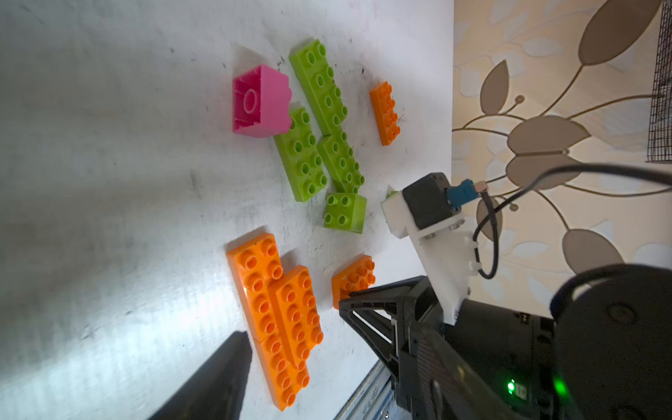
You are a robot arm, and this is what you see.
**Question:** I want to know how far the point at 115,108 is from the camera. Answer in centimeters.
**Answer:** 10.7 cm

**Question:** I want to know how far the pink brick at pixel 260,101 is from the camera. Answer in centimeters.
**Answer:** 13.1 cm

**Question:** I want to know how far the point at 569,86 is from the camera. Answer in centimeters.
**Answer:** 49.0 cm

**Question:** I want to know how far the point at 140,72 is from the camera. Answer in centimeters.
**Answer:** 11.3 cm

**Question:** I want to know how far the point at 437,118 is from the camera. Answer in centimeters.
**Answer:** 46.2 cm

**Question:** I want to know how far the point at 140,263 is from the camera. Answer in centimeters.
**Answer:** 11.8 cm

